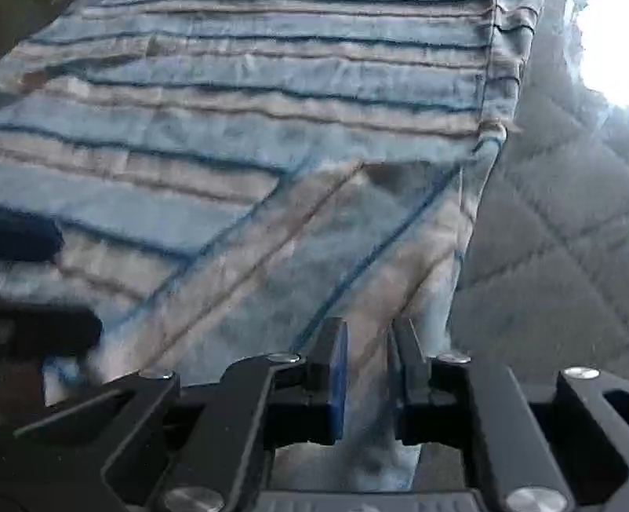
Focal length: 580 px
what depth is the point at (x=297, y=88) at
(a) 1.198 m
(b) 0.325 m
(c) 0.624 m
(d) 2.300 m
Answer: b
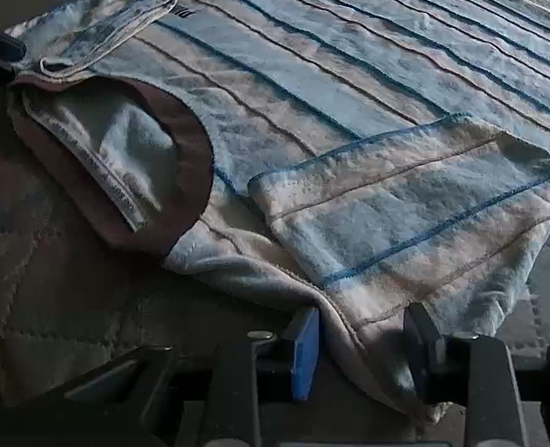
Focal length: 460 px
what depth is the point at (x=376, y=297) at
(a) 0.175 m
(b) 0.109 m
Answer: a
